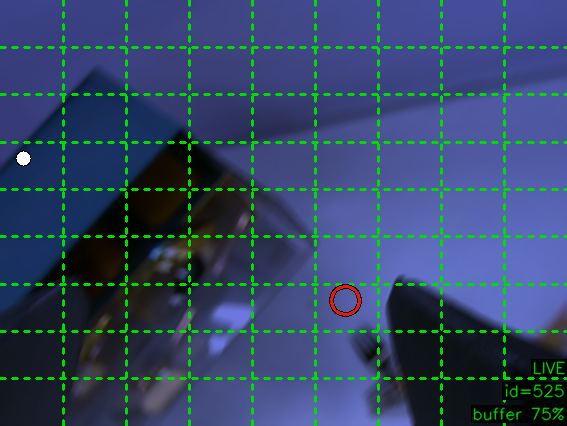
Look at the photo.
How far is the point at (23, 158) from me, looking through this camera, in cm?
61.6 cm
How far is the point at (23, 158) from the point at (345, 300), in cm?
39.9 cm
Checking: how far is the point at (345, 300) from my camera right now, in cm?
59.1 cm
